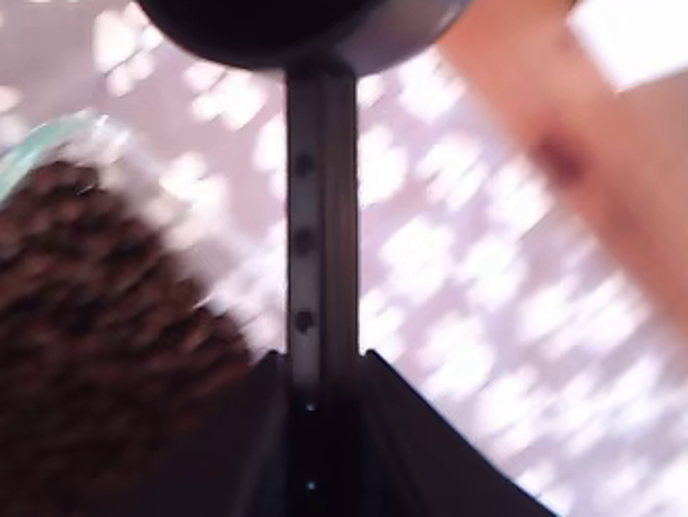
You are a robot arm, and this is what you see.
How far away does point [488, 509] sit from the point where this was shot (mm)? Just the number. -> 91
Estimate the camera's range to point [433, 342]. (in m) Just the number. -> 0.393
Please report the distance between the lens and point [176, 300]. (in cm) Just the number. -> 29.0
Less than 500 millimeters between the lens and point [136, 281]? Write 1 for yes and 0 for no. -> 1
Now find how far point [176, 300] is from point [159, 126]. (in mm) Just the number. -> 76
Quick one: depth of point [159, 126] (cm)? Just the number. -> 33.5
